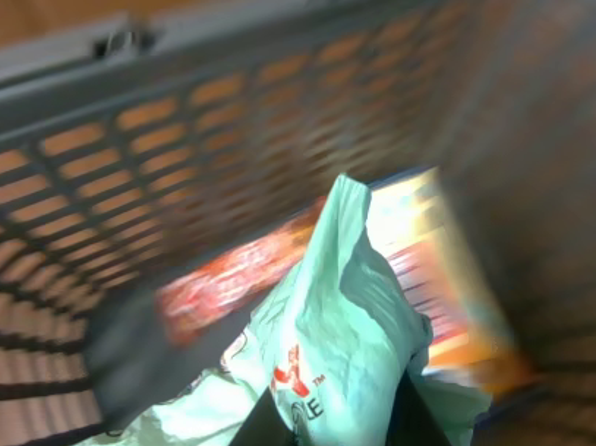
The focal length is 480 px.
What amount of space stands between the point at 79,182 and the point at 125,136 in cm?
4.1

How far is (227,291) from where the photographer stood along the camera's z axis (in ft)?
1.327

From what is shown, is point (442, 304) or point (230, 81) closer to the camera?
point (230, 81)

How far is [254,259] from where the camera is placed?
0.407 metres

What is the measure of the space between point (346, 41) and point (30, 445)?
0.286 m

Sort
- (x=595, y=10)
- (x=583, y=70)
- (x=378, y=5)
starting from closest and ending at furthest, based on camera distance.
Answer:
(x=378, y=5) < (x=595, y=10) < (x=583, y=70)

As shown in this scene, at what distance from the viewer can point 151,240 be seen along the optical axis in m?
0.366

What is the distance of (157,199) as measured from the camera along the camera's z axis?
0.321 meters

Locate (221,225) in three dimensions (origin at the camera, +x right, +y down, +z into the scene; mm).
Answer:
(-62, 2, 397)

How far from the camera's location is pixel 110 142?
0.831 feet

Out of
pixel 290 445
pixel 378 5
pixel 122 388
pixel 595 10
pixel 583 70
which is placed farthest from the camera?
pixel 122 388

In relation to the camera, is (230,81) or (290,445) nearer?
(290,445)

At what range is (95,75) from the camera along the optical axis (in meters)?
0.212

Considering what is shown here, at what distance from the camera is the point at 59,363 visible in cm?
33.9

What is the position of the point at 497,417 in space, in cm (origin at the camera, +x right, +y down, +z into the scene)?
(15.8, 15.5, 36.5)

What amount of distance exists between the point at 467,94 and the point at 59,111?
0.938 feet

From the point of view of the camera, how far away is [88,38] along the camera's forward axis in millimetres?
201

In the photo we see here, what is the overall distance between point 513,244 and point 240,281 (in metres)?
0.242

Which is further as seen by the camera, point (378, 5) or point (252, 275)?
point (252, 275)

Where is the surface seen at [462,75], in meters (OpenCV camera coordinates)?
(0.122, -0.110, 0.345)

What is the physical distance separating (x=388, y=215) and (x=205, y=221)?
157 millimetres

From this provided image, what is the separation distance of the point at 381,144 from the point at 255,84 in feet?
0.521

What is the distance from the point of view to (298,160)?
1.176ft
